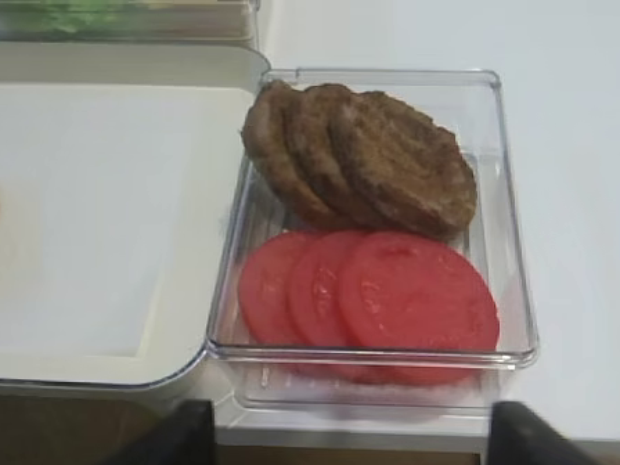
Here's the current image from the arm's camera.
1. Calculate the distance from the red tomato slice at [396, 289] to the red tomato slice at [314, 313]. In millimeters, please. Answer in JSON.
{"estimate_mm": 41}
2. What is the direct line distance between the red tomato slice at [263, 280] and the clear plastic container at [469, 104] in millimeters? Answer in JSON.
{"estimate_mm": 171}
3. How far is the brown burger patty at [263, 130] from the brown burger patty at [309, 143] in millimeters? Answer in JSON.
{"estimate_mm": 24}
